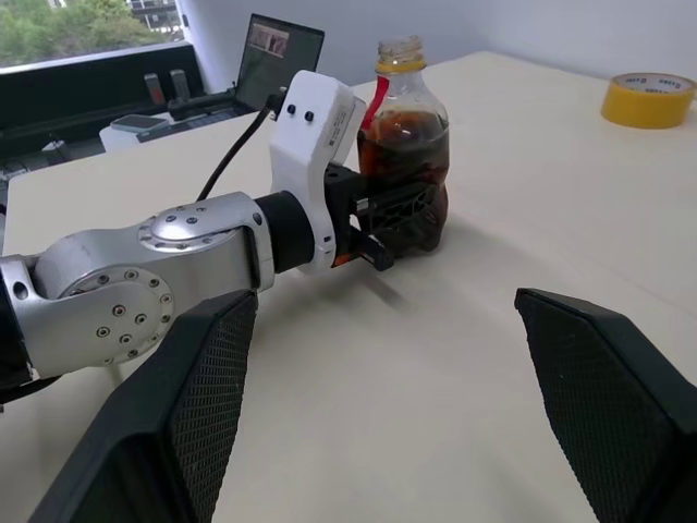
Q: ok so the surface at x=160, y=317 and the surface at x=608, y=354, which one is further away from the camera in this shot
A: The surface at x=160, y=317.
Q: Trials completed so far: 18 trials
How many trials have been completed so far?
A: So far, 18 trials have been completed.
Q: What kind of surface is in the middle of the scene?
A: A plain, pale tabletop.
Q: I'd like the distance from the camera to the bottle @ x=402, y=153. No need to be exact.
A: Approximately 274 millimeters.
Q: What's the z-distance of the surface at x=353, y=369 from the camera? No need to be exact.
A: Approximately 253 millimeters.
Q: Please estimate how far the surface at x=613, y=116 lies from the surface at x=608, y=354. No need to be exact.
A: Approximately 541 millimeters.
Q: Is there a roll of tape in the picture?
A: Yes, there is.
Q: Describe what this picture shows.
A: A silver and white robot arm reaches its black gripper to a bottle of dark liquid on a pale table, with a yellow roll of tape to the right, an open laptop behind, and two black gripper fingers in the foreground.
